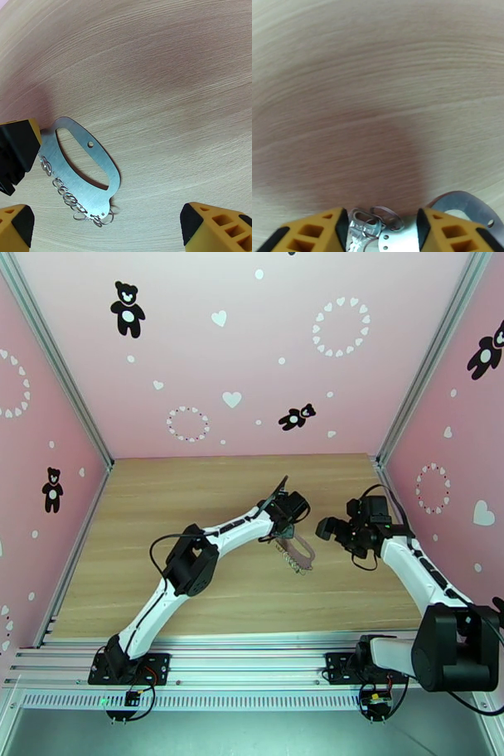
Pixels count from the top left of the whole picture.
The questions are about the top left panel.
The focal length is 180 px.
**Question:** hand lined up w/ the flat silvery oval plate near (97, 150) to within 2 cm? Answer in JSON.
**Answer:** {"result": false}

**Question:** Robot, how far forward along the approach axis is the flat silvery oval plate near (97, 150) from your fingertips? In cm, please. Answer in JSON.
**Answer:** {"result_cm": 11.5}

